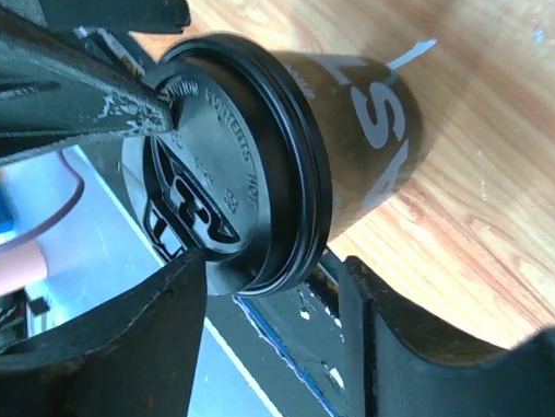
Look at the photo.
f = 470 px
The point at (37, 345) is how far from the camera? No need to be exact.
It's 8 cm away.
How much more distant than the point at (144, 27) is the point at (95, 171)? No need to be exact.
The gap is 27 cm.
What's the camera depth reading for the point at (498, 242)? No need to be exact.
19 cm from the camera.
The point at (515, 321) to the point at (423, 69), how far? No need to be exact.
Straight line: 11 cm.
